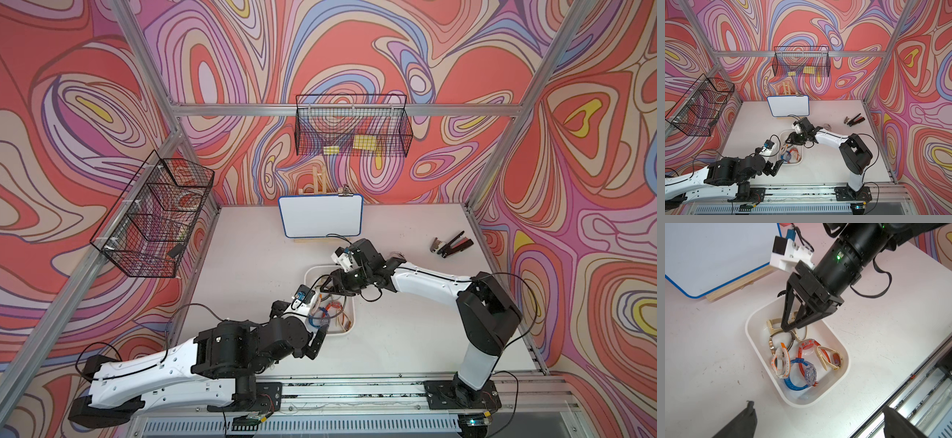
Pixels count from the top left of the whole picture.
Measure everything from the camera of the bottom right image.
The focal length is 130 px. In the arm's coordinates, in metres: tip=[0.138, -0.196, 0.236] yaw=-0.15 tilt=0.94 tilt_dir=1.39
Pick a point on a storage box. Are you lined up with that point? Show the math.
Storage box: at (748, 329)
Spot straight below the gripper: (813, 413)
Gap right in the image ≈ -0.155 m
Gap up in the image ≈ 0.164 m
Image right, in the arm's axes = (cos(yaw), sin(yaw)) = (cos(-0.15), sin(-0.15)) = (0.989, -0.149)
Image up, in the arm's axes = (-sin(yaw), cos(yaw)) = (0.149, 0.989)
Move = gap right × image right + gap up × image up = -0.155 × (0.989, -0.149) + 0.164 × (0.149, 0.989) = (-0.129, 0.185) m
Target = tip + move = (0.138, -0.196) + (-0.129, 0.185) = (0.009, -0.011) m
Distance to move = √((-0.129)² + 0.185²) = 0.226 m
Lined up (within 0.02 m)? 0.226 ≥ 0.02, so no
